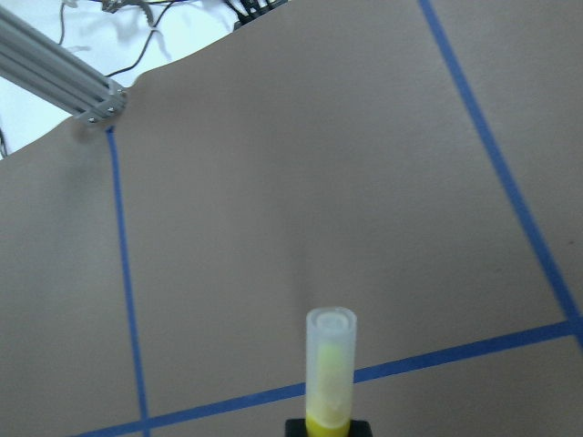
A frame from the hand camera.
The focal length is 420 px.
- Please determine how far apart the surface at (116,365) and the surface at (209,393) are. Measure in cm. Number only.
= 12.2
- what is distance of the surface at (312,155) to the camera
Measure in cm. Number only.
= 41.7
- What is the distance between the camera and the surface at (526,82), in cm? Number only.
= 35.2
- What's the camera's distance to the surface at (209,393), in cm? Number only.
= 39.9
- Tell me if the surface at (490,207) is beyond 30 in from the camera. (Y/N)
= N
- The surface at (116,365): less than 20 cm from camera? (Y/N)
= N
